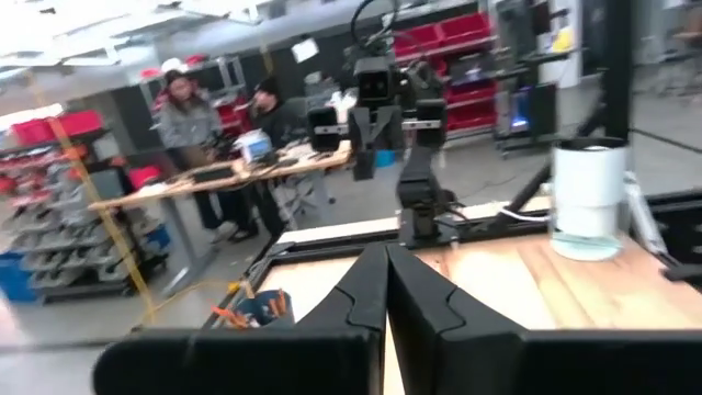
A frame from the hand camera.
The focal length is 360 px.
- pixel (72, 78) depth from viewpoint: 4.69 m.
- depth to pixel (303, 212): 3.25 m.
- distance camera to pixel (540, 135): 3.67 m.
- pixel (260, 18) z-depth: 4.50 m.
